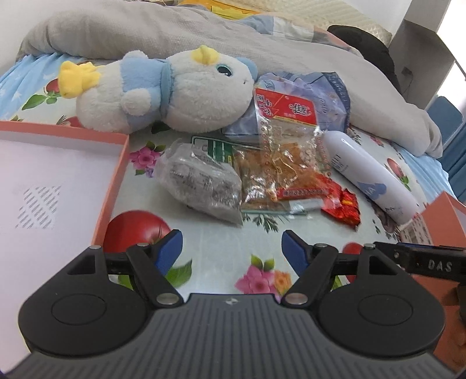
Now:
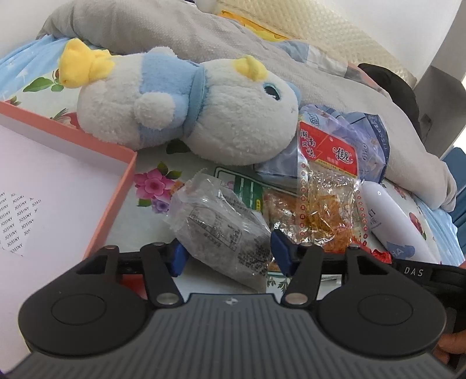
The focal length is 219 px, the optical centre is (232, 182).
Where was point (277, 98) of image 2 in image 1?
[229, 74]
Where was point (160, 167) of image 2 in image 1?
[148, 145]
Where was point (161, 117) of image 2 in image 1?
[142, 106]
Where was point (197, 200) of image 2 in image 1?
[175, 160]
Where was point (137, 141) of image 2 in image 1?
[127, 126]
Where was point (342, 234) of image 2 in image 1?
[305, 173]
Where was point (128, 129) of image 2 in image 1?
[119, 119]
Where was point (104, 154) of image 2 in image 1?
[104, 141]
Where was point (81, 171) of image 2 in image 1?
[88, 159]
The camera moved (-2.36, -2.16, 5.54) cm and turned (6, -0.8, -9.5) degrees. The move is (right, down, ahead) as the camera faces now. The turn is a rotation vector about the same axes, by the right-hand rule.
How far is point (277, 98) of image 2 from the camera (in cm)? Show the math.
Match in image 1: (229, 74)
Lens distortion: too large to triangulate
Depth ≈ 19.1 cm
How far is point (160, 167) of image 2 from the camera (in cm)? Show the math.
Match in image 1: (148, 145)
Lens distortion: too large to triangulate
Depth ≈ 20.8 cm
